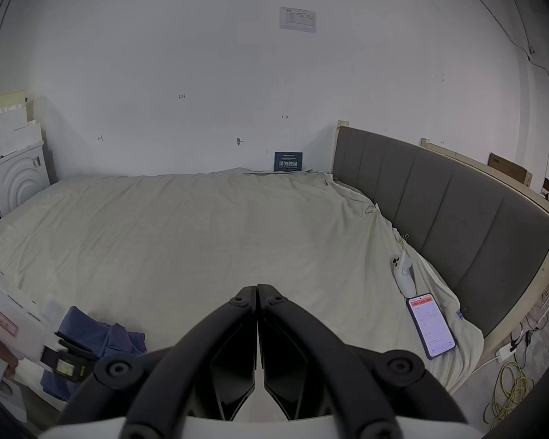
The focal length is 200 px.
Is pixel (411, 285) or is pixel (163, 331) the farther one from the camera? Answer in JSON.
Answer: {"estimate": "pixel (411, 285)"}
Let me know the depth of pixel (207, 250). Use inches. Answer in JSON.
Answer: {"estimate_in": 20.1}
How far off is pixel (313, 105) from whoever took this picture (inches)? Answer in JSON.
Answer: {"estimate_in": 41.1}
